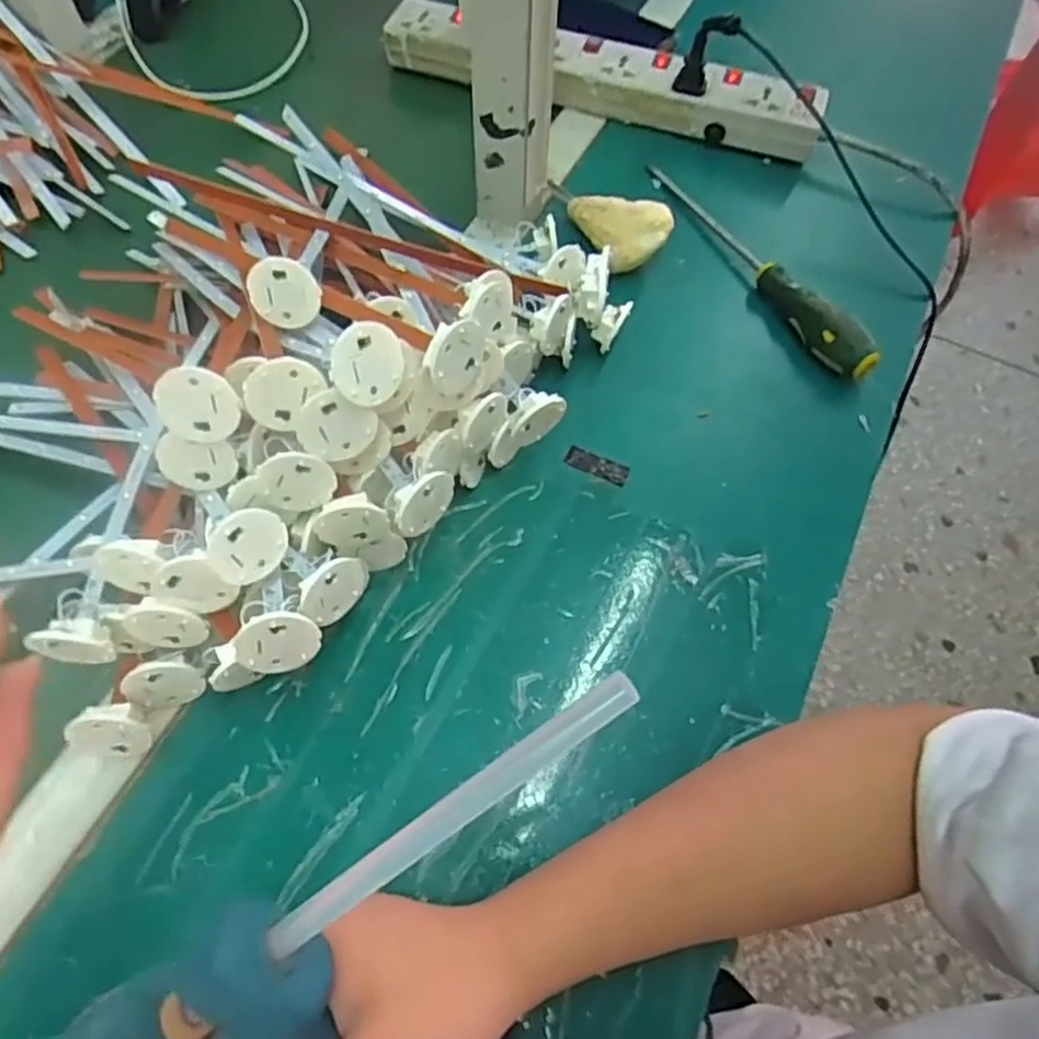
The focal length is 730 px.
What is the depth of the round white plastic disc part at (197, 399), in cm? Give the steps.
Opposite edges: (154, 404), (241, 404)
Physical size parallel to the image plane ≈ 4.2 cm
Size in the image = 241 − 154 = 87 px
Depth = focal length × physical size ÷ size in the image = 730 × 4.2 ÷ 87 = 35.2 cm
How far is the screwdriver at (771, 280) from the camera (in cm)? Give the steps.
Opposite edges: (646, 171), (880, 358)
Physical size parallel to the image plane ≈ 22.6 cm
Size in the image = √((880 − 646)² + (358 − 171)²) = 300 px
Depth = focal length × physical size ÷ size in the image = 730 × 22.6 ÷ 300 = 55.0 cm
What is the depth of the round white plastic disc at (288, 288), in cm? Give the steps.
Opposite edges: (246, 292), (322, 292)
Physical size parallel to the image plane ≈ 4.2 cm
Size in the image = 322 − 246 = 76 px
Depth = focal length × physical size ÷ size in the image = 730 × 4.2 ÷ 76 = 40.3 cm
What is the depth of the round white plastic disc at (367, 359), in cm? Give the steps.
Opposite edges: (367, 321), (367, 408)
Physical size parallel to the image plane ≈ 4.1 cm
Size in the image = 408 − 321 = 87 px
Depth = focal length × physical size ÷ size in the image = 730 × 4.1 ÷ 87 = 34.4 cm
